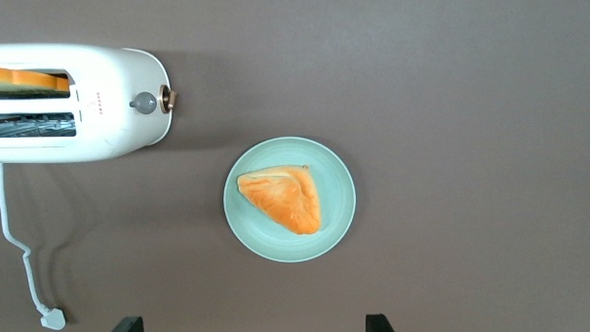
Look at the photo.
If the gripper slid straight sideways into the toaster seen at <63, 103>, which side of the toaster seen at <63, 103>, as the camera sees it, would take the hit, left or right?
right
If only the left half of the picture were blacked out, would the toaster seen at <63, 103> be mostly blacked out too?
yes
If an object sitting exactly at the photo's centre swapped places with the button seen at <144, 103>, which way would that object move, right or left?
left
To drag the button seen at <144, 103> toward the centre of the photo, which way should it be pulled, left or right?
right
